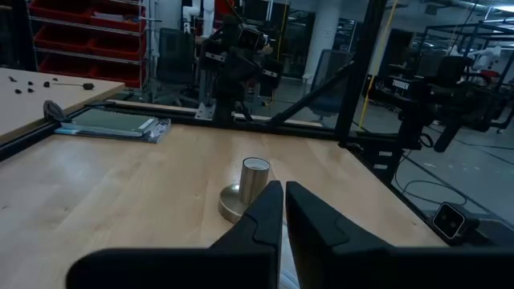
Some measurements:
[INFO] gripper tip distance to the cylinder at column 254, row 177: 258mm
